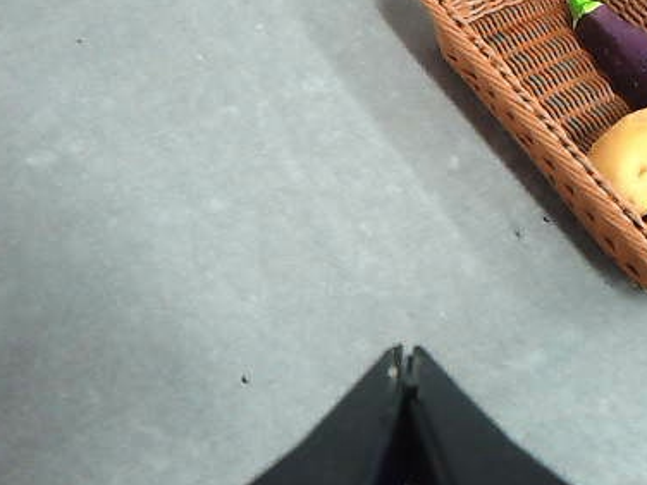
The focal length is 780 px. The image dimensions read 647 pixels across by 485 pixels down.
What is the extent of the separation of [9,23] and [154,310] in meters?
0.214

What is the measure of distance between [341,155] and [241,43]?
0.107 metres

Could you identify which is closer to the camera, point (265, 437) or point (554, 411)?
point (265, 437)

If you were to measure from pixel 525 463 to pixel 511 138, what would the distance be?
451 mm

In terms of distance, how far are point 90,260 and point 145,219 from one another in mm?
37

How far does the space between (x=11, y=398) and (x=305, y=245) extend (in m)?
0.165

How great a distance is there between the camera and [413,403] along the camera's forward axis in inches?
4.25

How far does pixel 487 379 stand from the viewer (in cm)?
42.7

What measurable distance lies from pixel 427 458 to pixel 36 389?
0.328m

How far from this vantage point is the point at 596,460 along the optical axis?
1.356 feet

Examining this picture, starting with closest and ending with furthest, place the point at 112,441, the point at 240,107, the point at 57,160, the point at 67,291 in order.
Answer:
the point at 112,441
the point at 67,291
the point at 57,160
the point at 240,107

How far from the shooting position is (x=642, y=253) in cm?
41.6

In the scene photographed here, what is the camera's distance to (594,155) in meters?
0.467

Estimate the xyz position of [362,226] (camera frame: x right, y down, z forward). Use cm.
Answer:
(2.3, -1.0, 46.4)

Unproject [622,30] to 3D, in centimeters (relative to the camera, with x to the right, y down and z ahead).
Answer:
(21.2, -15.1, 53.4)

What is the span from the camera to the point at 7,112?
463 mm

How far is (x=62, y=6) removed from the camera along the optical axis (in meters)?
0.511

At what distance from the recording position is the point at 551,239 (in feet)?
1.578

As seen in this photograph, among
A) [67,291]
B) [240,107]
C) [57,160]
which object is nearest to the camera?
[67,291]

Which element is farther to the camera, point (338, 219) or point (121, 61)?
point (121, 61)

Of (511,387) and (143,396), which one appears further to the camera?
(511,387)

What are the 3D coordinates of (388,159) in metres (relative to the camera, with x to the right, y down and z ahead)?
(0.041, -0.053, 0.492)

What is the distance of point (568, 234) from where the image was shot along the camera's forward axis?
485 mm
